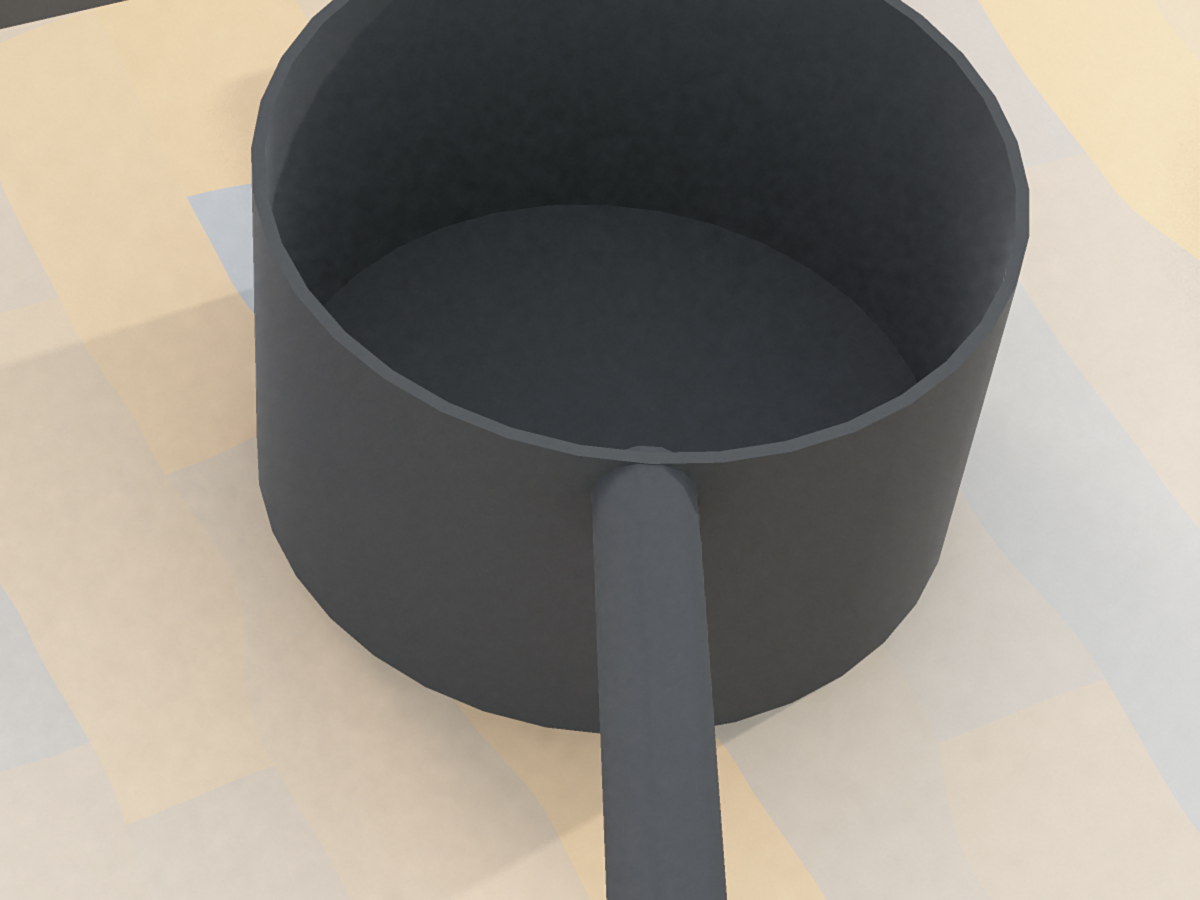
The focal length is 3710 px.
straight-line distance the point at [536, 534] to the pot @ [626, 312]: 141 mm.
nearest to cam (the point at [343, 479]|the point at [668, 175]): The point at [343, 479].
distance between the point at [668, 175] and the point at [343, 479]: 159 mm.
camera range to the point at [1121, 625]: 857 mm.
viewer distance to the pot @ [626, 312]: 904 mm.
additional distance the point at [227, 116] beyond the point at [536, 534]: 169 mm.
estimated depth of the point at [425, 518]: 784 mm.
